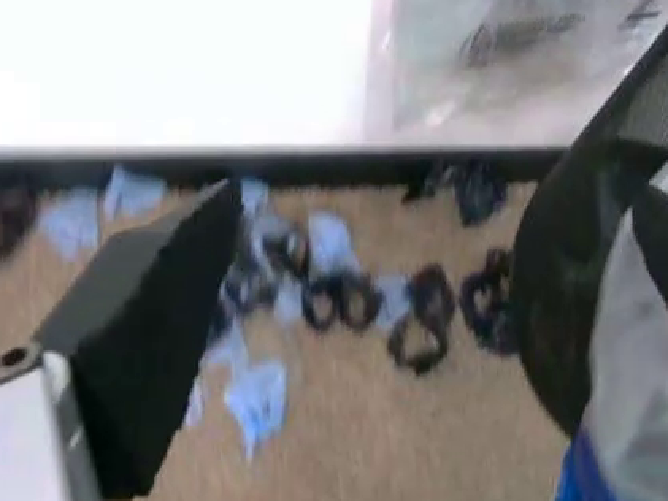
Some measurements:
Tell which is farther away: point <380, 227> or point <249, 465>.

Point <380, 227>.

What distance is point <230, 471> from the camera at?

Roughly 19.4 inches.

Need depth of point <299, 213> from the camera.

Roughly 23.3 inches.

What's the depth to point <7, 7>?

Roughly 16.2 inches.

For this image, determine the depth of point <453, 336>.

Roughly 22.3 inches.

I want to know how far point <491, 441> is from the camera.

Roughly 20.8 inches.

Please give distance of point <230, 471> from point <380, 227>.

Roughly 9.8 inches.

